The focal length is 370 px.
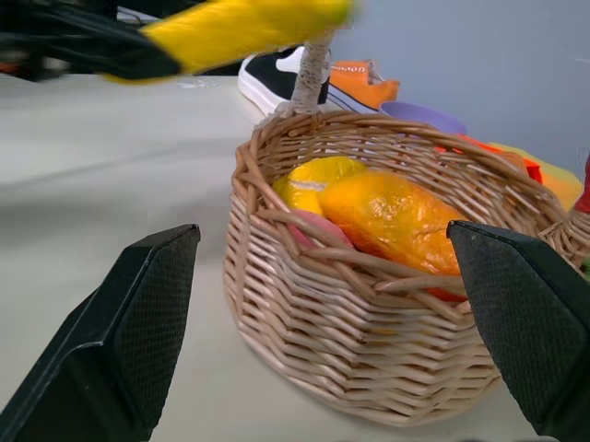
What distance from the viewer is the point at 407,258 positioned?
19.6 cm

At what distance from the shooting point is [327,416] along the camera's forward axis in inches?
7.16

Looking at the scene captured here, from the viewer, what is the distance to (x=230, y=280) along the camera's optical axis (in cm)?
22.2

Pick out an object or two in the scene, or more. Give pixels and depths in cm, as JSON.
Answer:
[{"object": "basket wall", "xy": [368, 341], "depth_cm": 15.9}]

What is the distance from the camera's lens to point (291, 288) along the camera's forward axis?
16.4 cm

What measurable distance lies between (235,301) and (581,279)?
0.181 meters

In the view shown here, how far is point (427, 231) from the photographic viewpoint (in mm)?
198

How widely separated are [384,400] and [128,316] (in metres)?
0.157

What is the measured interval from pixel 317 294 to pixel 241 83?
55.6 cm

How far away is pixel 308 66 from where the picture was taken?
0.822 ft

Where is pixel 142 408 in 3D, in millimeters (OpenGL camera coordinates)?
(-27, -34, -65)

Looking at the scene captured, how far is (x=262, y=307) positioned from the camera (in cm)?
19.1

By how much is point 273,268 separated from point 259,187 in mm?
39

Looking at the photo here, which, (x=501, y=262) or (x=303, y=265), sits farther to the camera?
(x=303, y=265)

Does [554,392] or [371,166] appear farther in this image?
[371,166]

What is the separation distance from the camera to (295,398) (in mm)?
189

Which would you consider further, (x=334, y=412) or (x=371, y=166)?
(x=371, y=166)

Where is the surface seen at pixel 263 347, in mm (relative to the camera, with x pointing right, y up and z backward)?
(-15, -71, -201)
